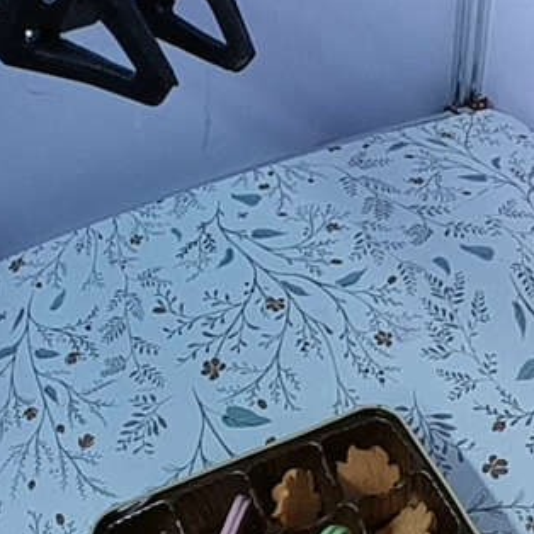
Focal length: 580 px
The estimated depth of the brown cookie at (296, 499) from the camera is 30 cm.
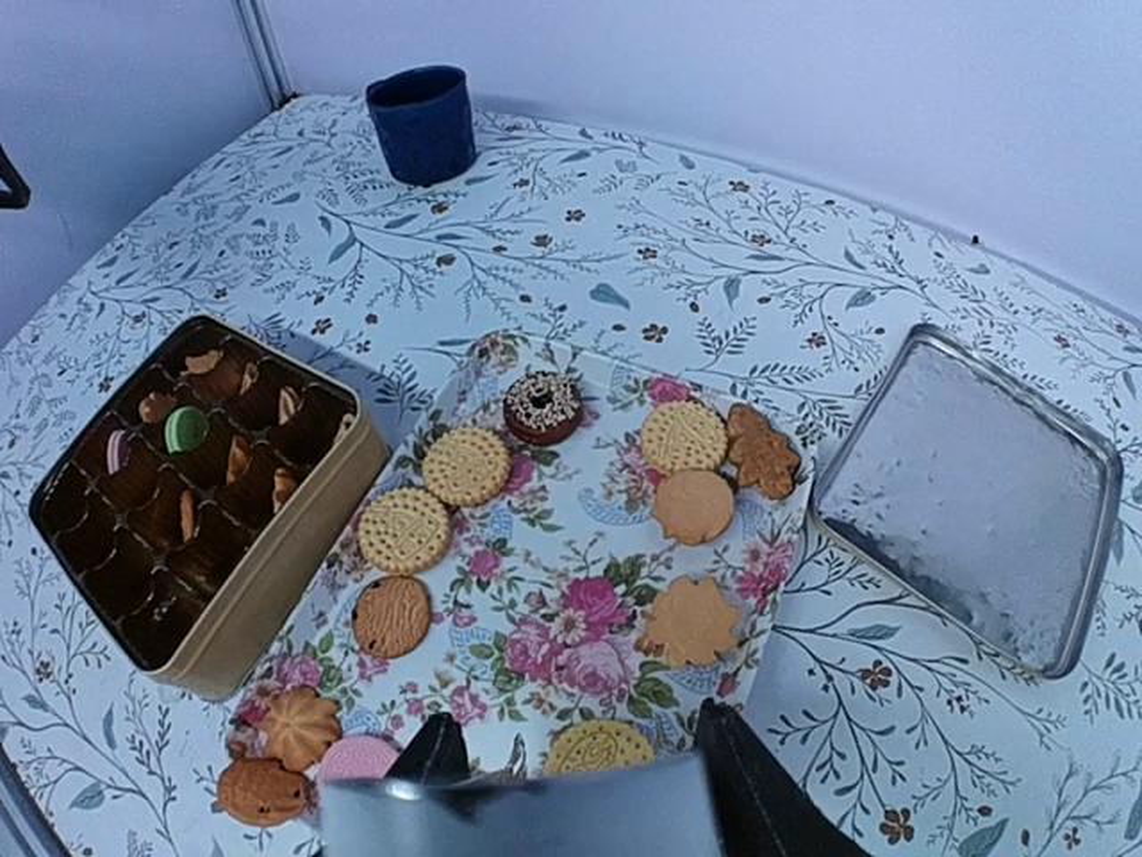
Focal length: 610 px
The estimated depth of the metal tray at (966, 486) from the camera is 30 cm.
